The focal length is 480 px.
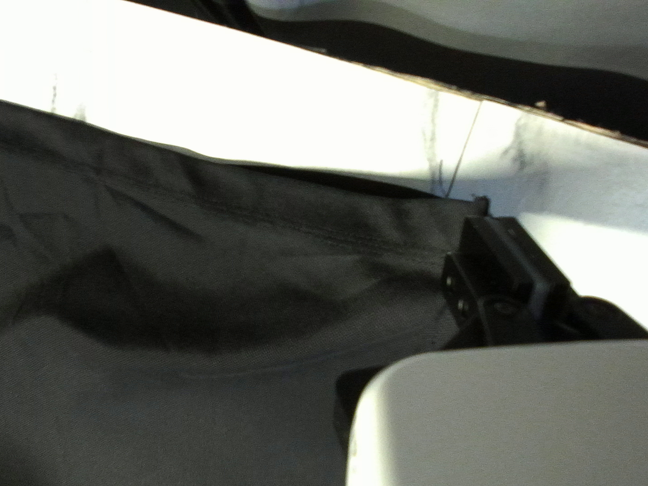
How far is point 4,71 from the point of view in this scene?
23.2 centimetres

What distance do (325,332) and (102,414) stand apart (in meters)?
0.121

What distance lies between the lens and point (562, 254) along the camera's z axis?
8.46 inches

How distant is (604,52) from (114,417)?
0.277 m

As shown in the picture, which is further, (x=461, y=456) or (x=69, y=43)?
(x=69, y=43)

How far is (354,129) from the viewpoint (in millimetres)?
219

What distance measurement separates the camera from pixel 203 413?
232 mm

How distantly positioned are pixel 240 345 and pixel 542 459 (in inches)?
7.06

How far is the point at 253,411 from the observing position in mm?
230

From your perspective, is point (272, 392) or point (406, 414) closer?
point (406, 414)

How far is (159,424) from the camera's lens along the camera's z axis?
0.233 meters

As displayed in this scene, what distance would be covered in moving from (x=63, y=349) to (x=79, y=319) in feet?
0.058

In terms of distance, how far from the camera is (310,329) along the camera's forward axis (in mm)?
222

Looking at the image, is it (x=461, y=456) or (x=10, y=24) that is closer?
(x=461, y=456)

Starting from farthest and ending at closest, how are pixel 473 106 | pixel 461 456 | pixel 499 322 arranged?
pixel 473 106
pixel 499 322
pixel 461 456

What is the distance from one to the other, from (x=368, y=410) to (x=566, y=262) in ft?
0.576

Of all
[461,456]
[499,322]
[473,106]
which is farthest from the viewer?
[473,106]

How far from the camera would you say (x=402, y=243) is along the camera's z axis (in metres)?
0.211

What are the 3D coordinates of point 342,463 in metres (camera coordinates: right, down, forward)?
(0.009, 0.107, 0.231)

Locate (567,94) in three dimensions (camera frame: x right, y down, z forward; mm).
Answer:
(104, -64, 210)

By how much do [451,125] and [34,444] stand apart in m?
0.260

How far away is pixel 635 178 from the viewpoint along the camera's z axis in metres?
0.209

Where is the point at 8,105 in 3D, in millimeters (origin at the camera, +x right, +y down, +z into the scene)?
(-160, -70, 234)
